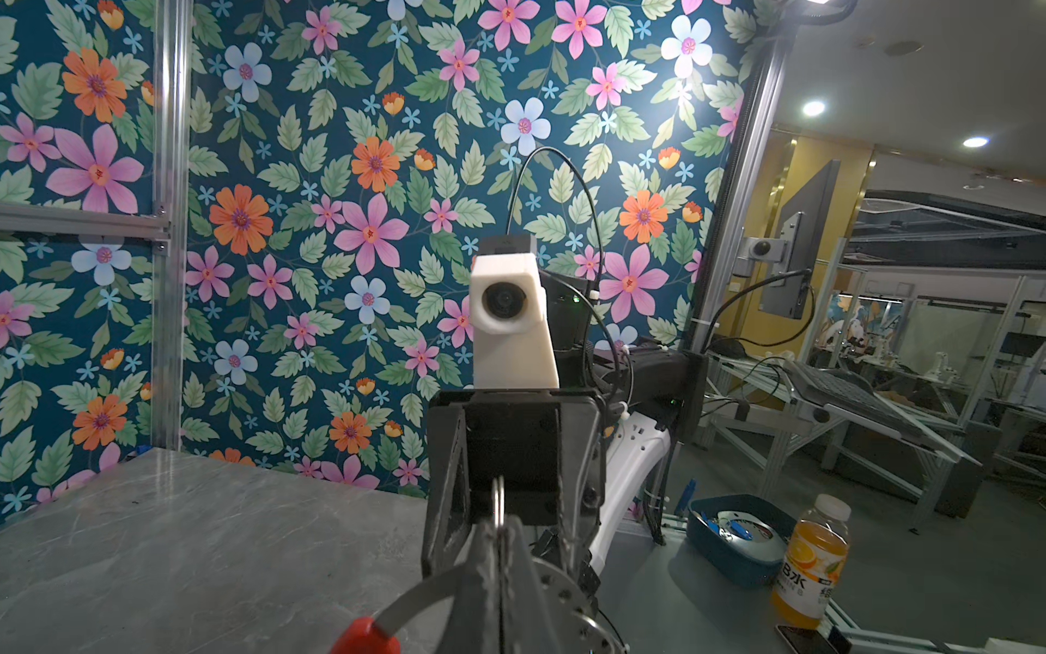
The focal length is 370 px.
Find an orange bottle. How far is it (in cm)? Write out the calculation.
Pixel: (819, 546)
Opposite edges: (791, 623), (836, 498)
Span in the image = sqrt((836 - 791)**2 + (623 - 498)**2) = 133 px
True span ~ 19.9 cm
Depth = focal length * true span / span in the image = 370 * 19.9 / 133 = 55.4 cm
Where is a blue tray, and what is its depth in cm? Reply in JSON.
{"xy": [749, 573], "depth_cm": 62.8}
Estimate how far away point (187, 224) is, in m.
0.70
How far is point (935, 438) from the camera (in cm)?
47.3
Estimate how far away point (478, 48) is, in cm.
63.9
